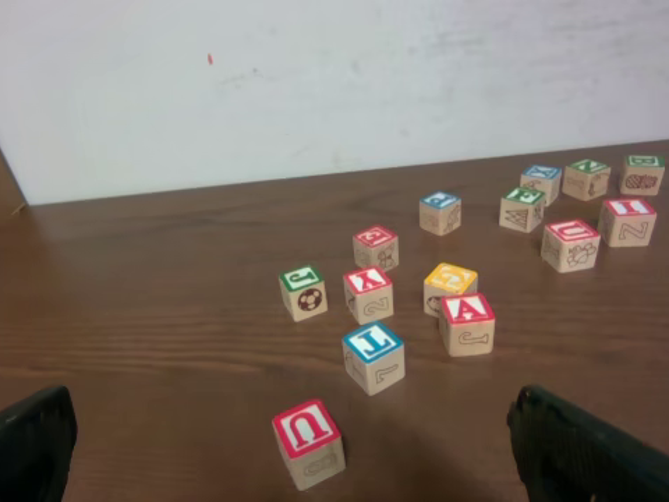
For a narrow frame that holds only half the photo, right or left, which half should go in so the blue-faced cube at (442, 204) is excluded?
left
If a spotlight sweeping sideways lit the blue-faced cube at (442, 204) first and then the block at (305, 431), which way was it moving, left or right?
left
If the blue-faced cube at (442, 204) were moved to exactly where the block at (305, 431) is, would it look bigger in the photo?
yes
Flicking between left and right images of a stereo camera here, which would appear to jump less: the blue-faced cube at (442, 204) or the block at (305, 431)?
the blue-faced cube
